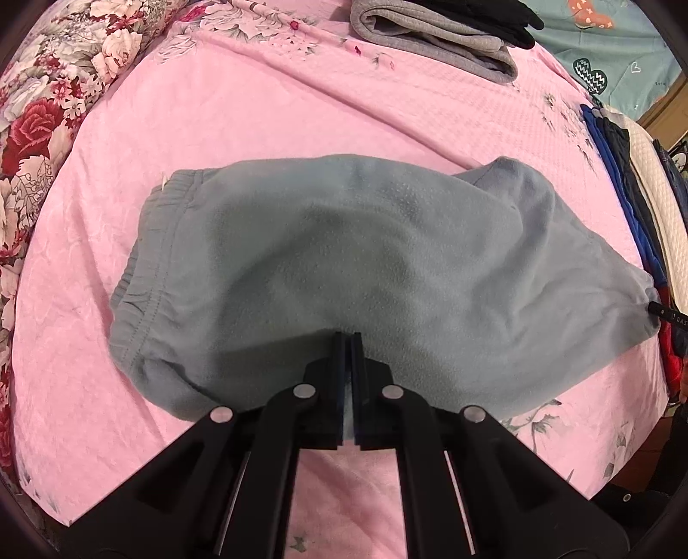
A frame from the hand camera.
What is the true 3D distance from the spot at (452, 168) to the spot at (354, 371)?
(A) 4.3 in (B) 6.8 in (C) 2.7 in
(B) 6.8 in
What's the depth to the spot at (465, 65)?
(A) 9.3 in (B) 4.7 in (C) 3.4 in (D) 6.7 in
(A) 9.3 in
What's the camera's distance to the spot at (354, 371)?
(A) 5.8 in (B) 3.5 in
(B) 3.5 in
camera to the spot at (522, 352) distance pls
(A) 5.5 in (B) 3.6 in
(A) 5.5 in
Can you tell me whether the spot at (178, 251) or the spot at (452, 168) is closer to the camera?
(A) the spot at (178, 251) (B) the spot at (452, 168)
(A) the spot at (178, 251)
